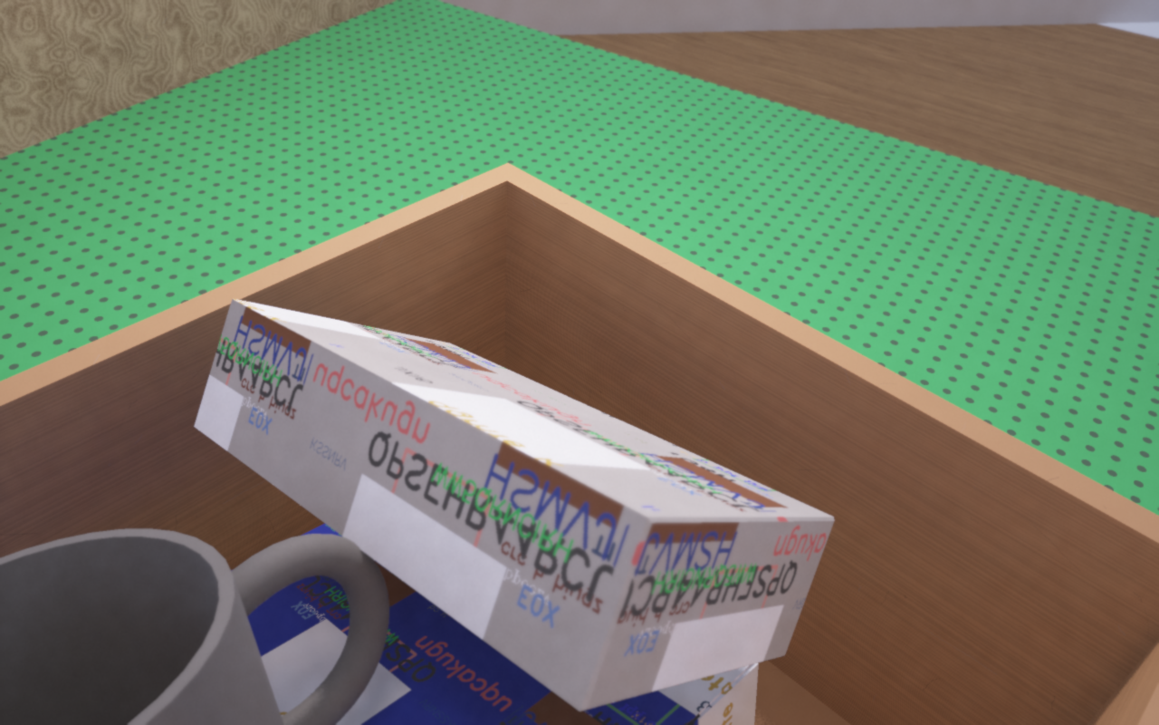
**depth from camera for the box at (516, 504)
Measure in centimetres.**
19.7 centimetres

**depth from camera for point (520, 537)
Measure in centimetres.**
19.5 centimetres

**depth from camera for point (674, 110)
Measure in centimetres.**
84.2 centimetres

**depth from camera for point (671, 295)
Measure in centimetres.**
34.8 centimetres

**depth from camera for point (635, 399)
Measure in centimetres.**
39.2 centimetres

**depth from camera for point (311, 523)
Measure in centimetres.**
40.1 centimetres

